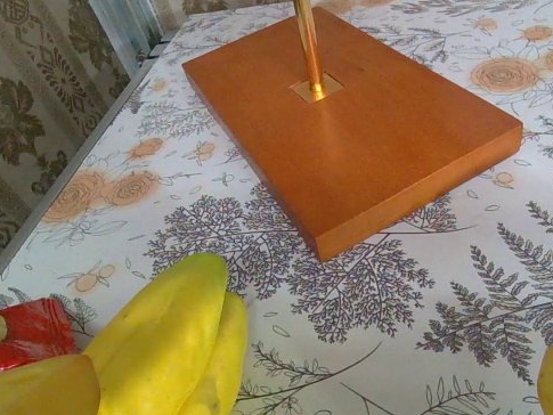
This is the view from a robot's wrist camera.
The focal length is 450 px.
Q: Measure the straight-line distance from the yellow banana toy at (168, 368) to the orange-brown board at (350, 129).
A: About 15.9 centimeters
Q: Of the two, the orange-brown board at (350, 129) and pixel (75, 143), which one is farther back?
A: Pixel (75, 143)
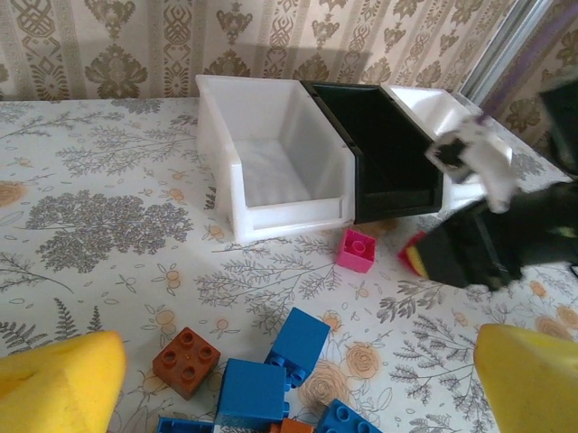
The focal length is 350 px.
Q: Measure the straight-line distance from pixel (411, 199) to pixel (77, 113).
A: About 38.4 centimeters
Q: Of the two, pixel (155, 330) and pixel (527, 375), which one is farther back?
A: Pixel (155, 330)
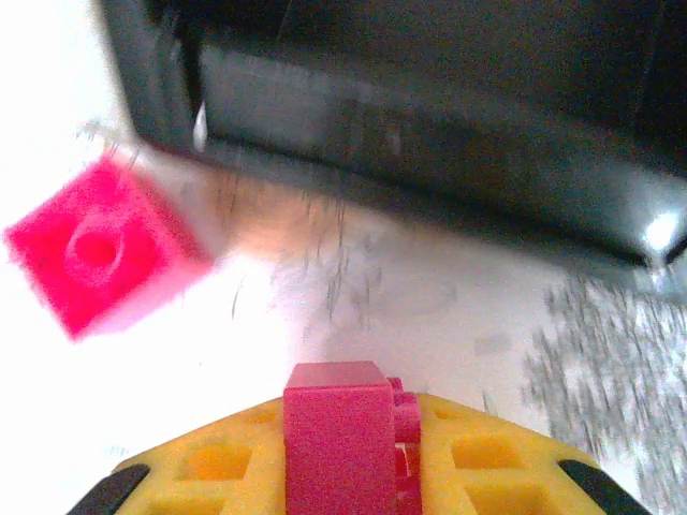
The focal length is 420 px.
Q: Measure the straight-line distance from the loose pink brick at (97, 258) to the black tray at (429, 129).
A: About 7.7 centimeters
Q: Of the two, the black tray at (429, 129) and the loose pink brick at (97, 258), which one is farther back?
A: The loose pink brick
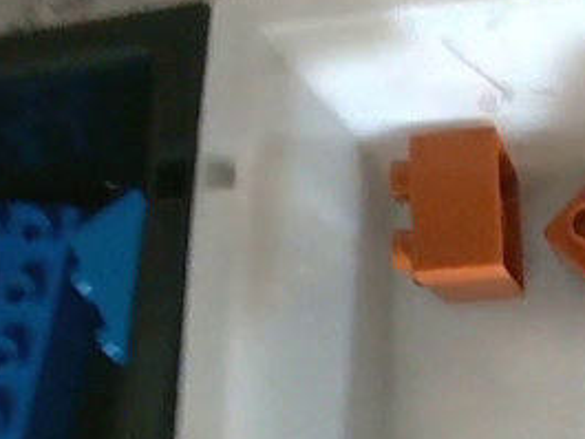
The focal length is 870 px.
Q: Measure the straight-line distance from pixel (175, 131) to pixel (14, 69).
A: About 4.1 centimeters
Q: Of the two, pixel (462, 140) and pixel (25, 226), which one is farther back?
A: Pixel (25, 226)
